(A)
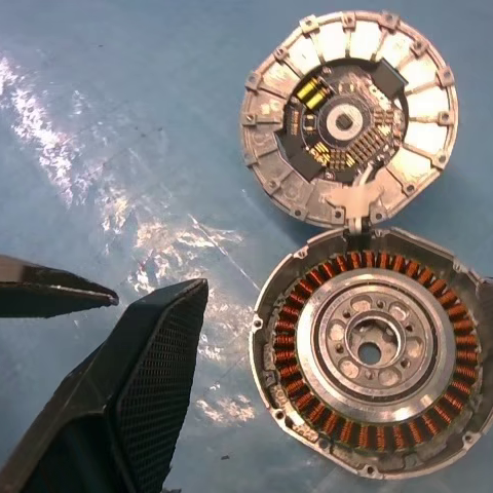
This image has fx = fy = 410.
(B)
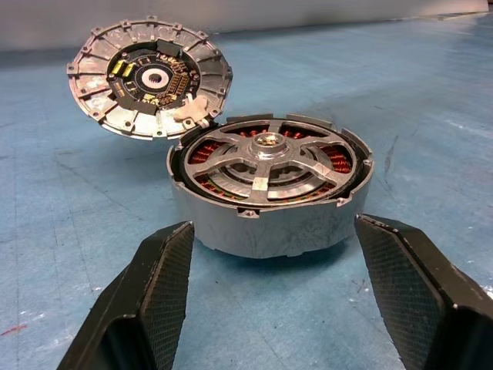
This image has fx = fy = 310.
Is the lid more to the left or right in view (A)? Right
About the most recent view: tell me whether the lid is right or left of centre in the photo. Left
